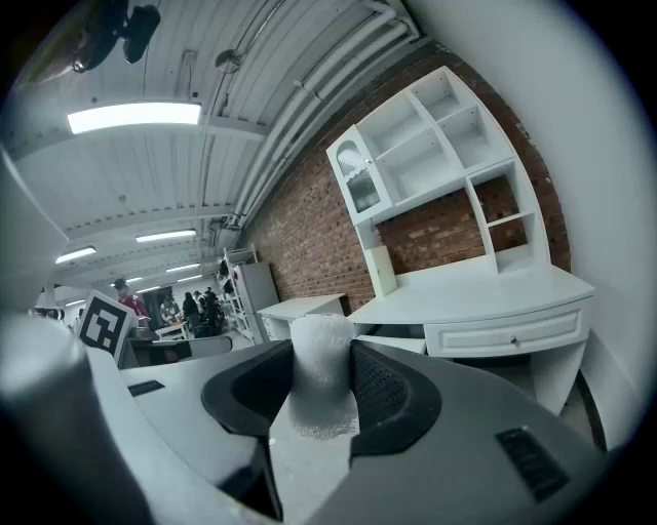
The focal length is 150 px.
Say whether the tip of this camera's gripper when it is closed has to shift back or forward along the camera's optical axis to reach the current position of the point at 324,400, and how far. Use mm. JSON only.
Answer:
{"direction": "back", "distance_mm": 20}

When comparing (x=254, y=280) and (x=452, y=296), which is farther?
(x=254, y=280)

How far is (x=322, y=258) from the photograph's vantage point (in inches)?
68.89

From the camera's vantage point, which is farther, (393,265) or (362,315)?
(393,265)

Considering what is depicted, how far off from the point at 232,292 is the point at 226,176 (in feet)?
7.194

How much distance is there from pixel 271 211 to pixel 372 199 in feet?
6.318

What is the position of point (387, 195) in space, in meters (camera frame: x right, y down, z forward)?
(0.345, -0.391, 0.815)

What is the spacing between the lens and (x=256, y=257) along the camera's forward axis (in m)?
2.954

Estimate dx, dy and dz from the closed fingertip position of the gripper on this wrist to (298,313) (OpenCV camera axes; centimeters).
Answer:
(-24.6, 38.2, 120.0)

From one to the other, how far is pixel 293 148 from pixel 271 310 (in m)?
1.996

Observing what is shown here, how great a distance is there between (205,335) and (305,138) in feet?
13.074

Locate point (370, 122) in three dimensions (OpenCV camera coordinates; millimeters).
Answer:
(289, -954, 816)

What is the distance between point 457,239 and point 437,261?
0.666ft

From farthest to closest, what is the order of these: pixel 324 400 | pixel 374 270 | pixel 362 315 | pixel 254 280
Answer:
1. pixel 254 280
2. pixel 374 270
3. pixel 362 315
4. pixel 324 400

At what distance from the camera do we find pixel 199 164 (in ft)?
5.144

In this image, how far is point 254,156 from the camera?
1.834 metres

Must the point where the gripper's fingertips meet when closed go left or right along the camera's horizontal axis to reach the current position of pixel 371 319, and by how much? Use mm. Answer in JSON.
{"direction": "right", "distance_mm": 205}

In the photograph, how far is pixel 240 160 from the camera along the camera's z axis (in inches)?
71.21

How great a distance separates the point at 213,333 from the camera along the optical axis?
9.141 feet

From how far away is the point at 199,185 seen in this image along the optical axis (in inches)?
73.84

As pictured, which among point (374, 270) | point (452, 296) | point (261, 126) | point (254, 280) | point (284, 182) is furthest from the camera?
point (254, 280)

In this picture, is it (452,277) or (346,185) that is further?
(346,185)

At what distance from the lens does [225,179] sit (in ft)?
6.734

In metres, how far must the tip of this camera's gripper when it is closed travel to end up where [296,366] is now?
0.027

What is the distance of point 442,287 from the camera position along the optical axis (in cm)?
70.7

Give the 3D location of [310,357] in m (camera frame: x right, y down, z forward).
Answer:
(-0.011, 0.063, 0.095)

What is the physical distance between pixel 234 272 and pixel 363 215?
2445 millimetres
